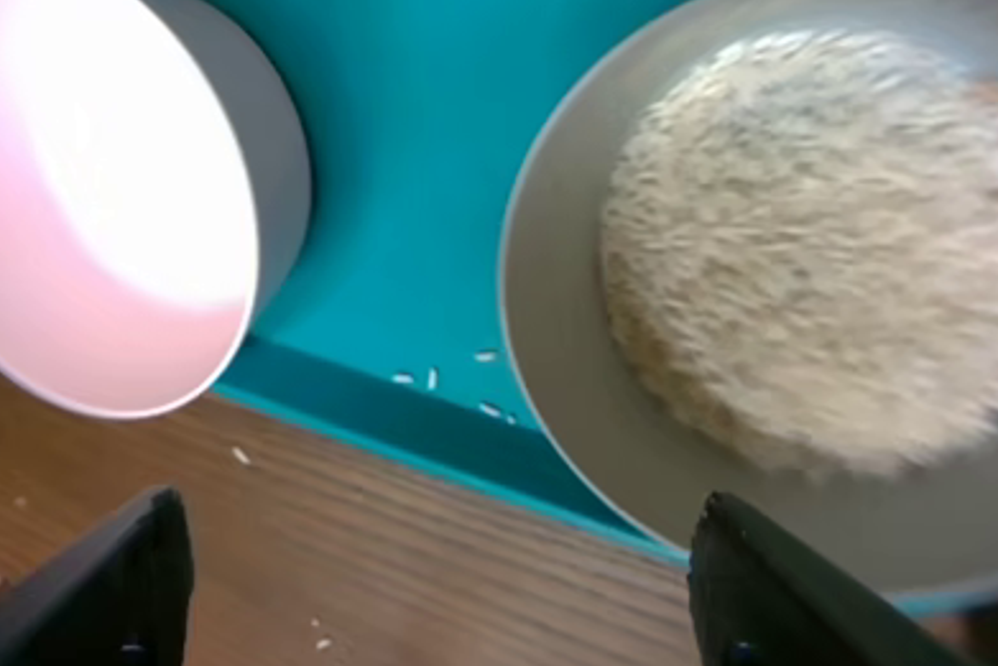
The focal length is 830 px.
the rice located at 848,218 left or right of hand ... right
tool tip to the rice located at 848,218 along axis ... 0.086 meters
